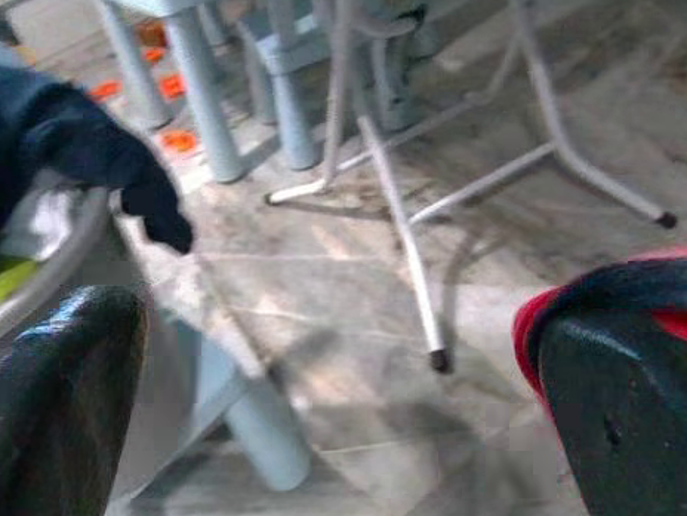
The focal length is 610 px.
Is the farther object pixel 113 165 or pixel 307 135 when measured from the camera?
pixel 307 135

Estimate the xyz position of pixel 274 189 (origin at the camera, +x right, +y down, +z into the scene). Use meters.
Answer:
(-0.161, -0.159, 1.399)

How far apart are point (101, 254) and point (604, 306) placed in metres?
0.44

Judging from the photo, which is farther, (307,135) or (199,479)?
(307,135)

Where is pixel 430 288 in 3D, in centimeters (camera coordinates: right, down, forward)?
(15.5, 5.6, 110.1)

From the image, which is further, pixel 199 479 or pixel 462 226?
pixel 462 226

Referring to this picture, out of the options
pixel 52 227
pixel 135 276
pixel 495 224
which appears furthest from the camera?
pixel 495 224

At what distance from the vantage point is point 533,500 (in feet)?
2.68

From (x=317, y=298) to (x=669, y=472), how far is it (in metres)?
1.07

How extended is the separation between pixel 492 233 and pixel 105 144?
854 mm

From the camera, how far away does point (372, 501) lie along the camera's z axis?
849 mm

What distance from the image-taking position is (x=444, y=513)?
823 mm

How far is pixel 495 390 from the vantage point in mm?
935

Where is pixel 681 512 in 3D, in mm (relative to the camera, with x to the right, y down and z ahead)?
(36, 27, 66)

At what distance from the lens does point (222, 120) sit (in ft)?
4.50

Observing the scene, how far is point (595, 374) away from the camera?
8.4cm

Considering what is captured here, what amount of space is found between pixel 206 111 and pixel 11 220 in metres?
0.97

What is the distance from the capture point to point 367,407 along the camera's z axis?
3.132ft

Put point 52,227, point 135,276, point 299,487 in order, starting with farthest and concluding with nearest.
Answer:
point 299,487 > point 135,276 > point 52,227

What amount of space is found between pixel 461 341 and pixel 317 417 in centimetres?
26.8

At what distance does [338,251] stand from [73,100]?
2.610ft

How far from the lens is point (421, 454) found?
34.86 inches

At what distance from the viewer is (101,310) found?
0.268 ft
